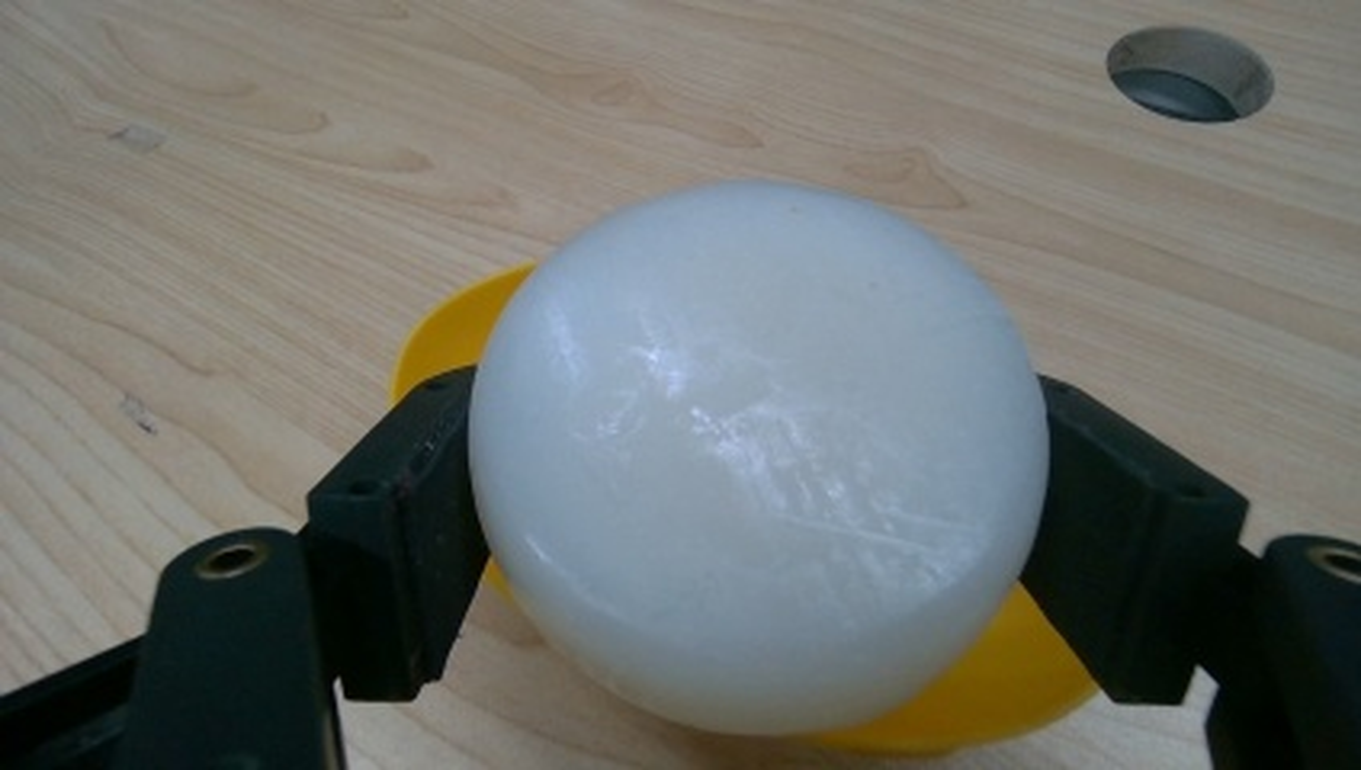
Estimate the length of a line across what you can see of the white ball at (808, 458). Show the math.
Physical size ≈ 6.3 cm
Endpoints: (473, 458), (1044, 458)
Size in pixels = 1044 - 473 = 571 px
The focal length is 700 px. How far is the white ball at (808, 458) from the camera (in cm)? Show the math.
Distance = focal length * physical size / size in pixels = 700 * 6.3 / 571 = 7.7 cm
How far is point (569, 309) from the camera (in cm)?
7.8
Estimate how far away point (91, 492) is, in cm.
18.3
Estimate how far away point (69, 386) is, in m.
0.202
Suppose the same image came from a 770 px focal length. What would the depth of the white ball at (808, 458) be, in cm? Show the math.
Distance = focal length * physical size / size in pixels = 770 * 6.3 / 571 = 8.5 cm
